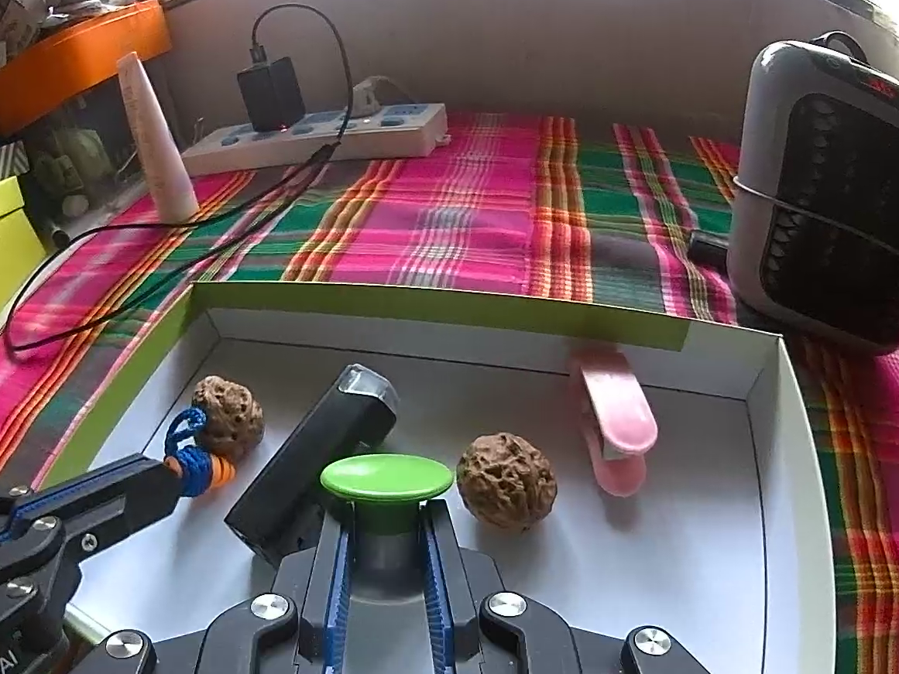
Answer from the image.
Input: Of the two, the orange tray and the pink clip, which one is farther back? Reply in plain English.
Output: Depth comparison of the orange tray and the pink clip: the farther is the orange tray.
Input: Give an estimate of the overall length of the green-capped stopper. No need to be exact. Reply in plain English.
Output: The longest visible dimension of the green-capped stopper is 32 mm.
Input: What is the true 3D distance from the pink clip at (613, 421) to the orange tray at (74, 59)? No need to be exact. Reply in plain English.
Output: The straight-line distance between the pink clip and the orange tray is 541 mm.
